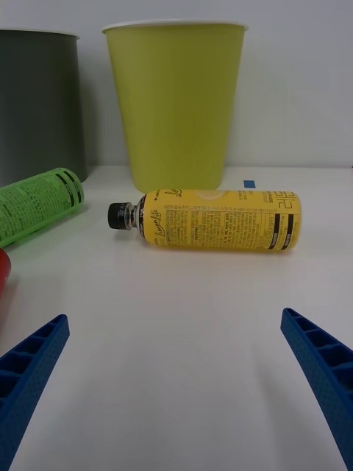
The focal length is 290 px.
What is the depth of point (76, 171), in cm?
51.9
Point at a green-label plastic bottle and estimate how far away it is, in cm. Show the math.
Pixel: (35, 204)
Edge pixels: (25, 179), (45, 226)
Span in pixels = √((45 − 25)² + (226 − 179)²) = 51 px
Real span ≈ 6.3 cm
Depth = focal length × real span / span in pixels = 290 × 6.3 / 51 = 35.8 cm
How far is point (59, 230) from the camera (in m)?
0.376
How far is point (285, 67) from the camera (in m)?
0.507
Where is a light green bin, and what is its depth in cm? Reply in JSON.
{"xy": [177, 104], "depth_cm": 38.3}
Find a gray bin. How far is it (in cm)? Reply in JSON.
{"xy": [40, 104], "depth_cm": 42.3}
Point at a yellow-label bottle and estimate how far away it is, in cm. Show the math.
Pixel: (221, 219)
Edge pixels: (108, 217), (300, 222)
Span in pixels = √((300 − 108)² + (222 − 217)²) = 192 px
Real span ≈ 20.5 cm
Depth = focal length × real span / span in pixels = 290 × 20.5 / 192 = 31.0 cm
